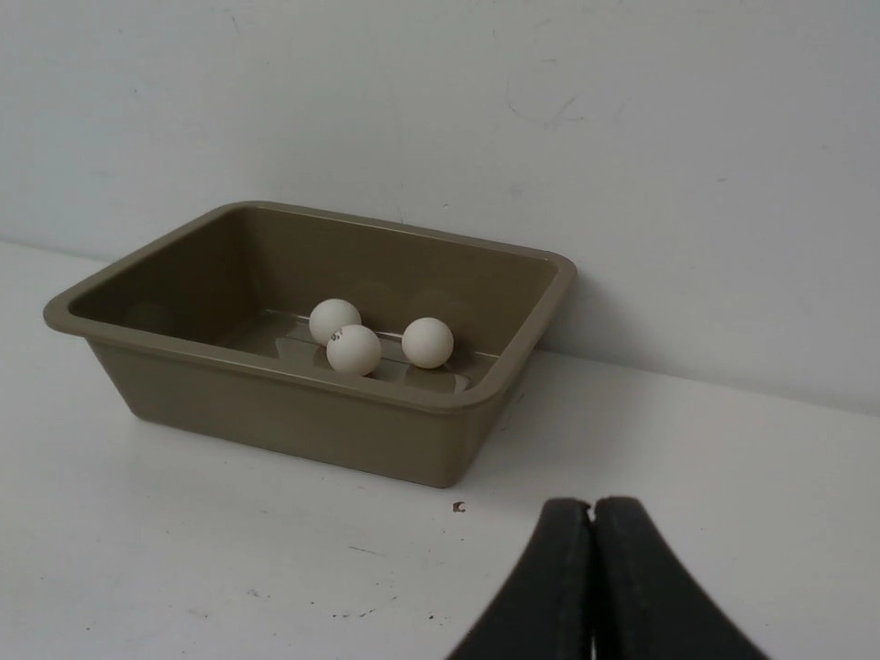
Taking its longest dimension, the bin measures about 31.0cm.
For the balls versus the bin, closer to the camera is the bin.
From the balls at (354, 351) to the bin at (282, 416) it is 10.6cm.
